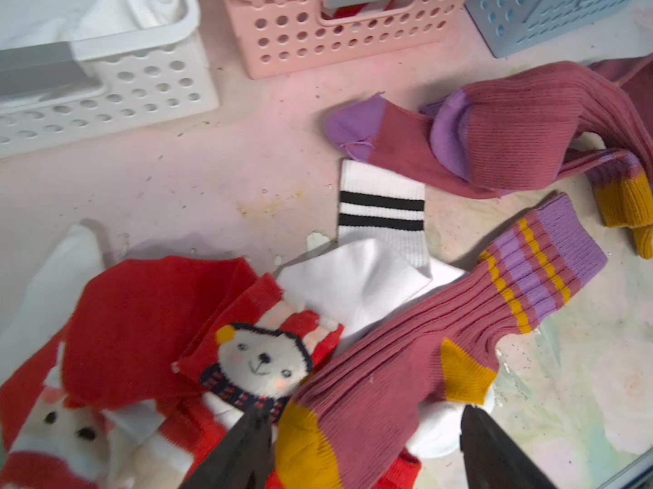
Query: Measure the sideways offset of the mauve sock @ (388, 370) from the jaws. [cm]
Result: 1.4 cm to the right
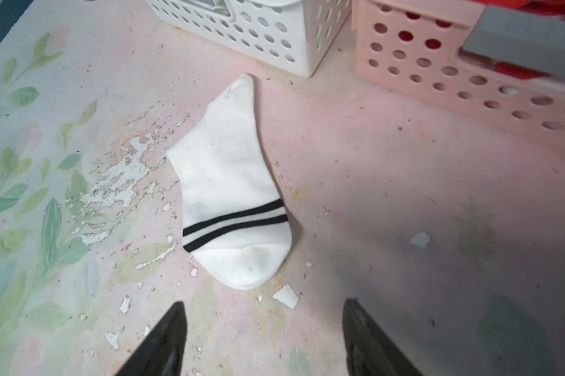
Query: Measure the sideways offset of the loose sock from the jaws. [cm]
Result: 2.3 cm to the left
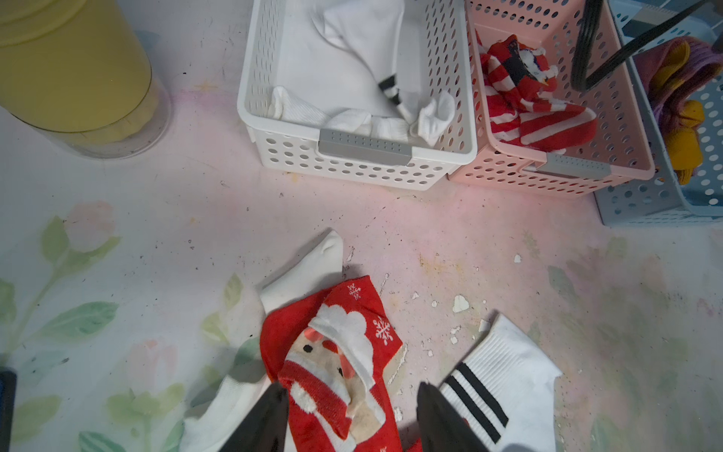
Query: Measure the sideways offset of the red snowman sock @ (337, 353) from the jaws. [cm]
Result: 1.3 cm to the left
